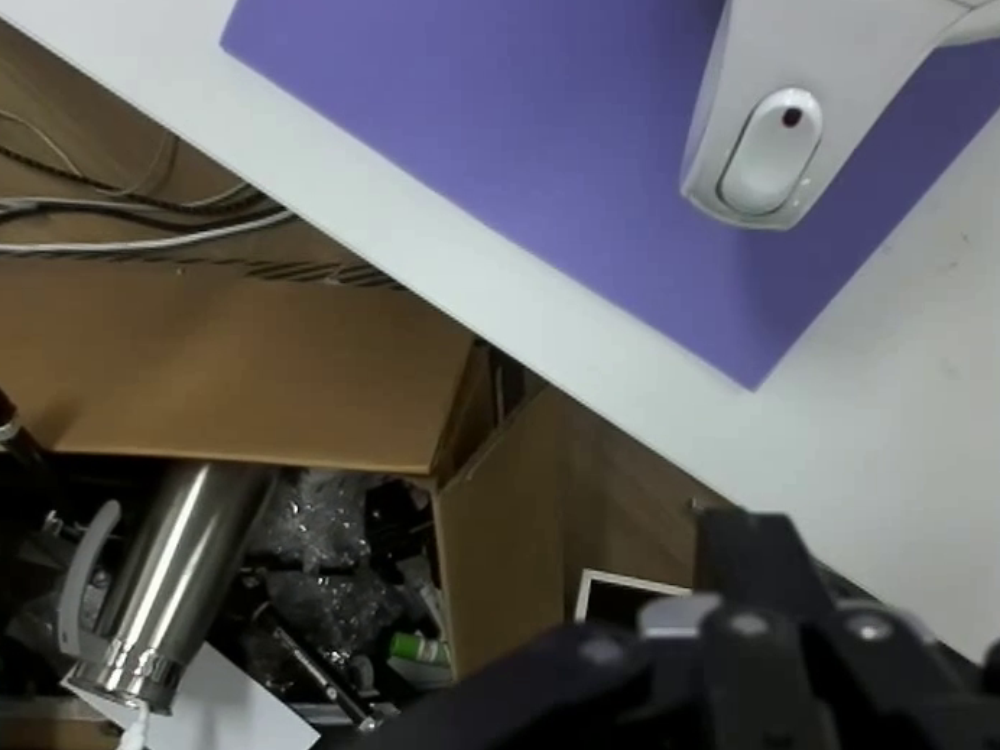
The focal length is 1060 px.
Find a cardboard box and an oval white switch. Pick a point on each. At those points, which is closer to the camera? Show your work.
Cardboard box: pixel (208, 360), depth ≈ 90.2 cm
Oval white switch: pixel (770, 156), depth ≈ 24.0 cm
Depths: 24.0 < 90.2
Closer: oval white switch
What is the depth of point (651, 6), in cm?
38.7
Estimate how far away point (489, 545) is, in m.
0.919
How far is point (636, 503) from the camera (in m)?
1.292
